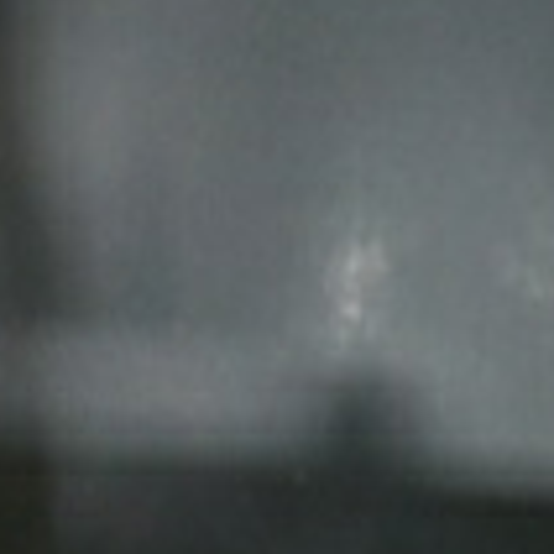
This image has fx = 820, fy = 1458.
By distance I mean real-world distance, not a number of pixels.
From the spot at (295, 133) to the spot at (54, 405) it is thirty-six millimetres.
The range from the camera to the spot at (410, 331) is ninety-six millimetres.
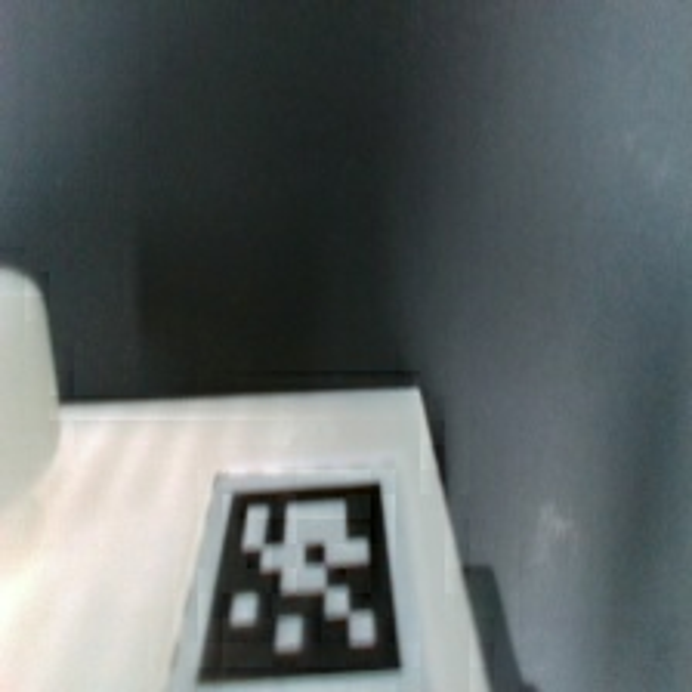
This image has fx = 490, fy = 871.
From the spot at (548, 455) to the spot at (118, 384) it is seventy-two millimetres.
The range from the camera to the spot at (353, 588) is sixty millimetres.
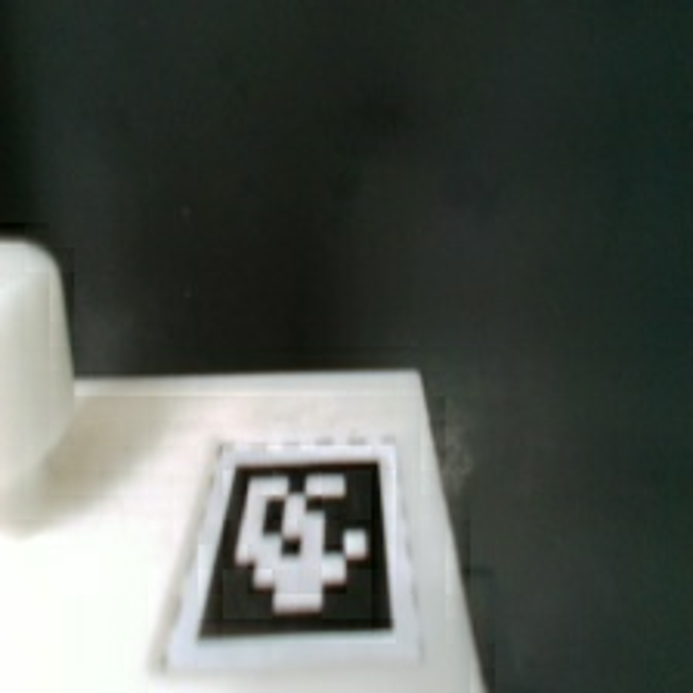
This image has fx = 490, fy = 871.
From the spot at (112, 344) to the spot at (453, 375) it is ninety-two millimetres.
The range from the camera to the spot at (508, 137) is one hundred twenty millimetres.
